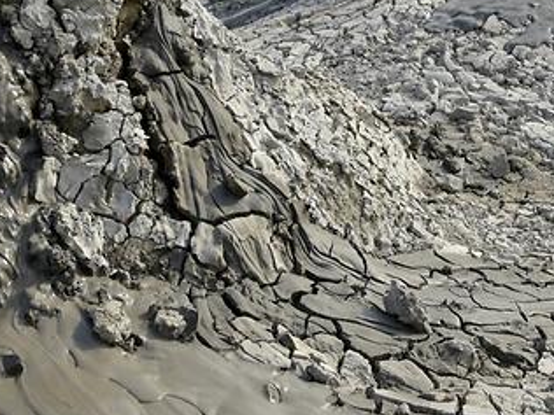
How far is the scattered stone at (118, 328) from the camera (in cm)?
369.7
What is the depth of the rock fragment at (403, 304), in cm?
418.8
